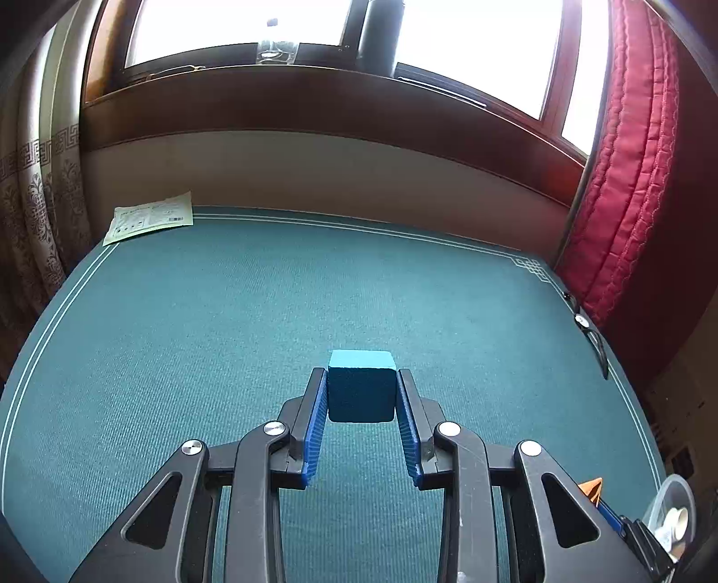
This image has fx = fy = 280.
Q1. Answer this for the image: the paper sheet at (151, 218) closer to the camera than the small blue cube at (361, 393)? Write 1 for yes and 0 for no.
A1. 0

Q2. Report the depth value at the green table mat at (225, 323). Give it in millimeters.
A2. Close to 219 millimeters.

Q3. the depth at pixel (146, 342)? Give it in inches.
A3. 7.2 inches or so.

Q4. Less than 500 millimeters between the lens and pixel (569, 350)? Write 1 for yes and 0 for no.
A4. 1

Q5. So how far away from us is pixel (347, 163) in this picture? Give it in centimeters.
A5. I'd say 39.8 centimeters.

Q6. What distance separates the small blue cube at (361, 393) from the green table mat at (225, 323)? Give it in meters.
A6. I'd say 0.162 meters.

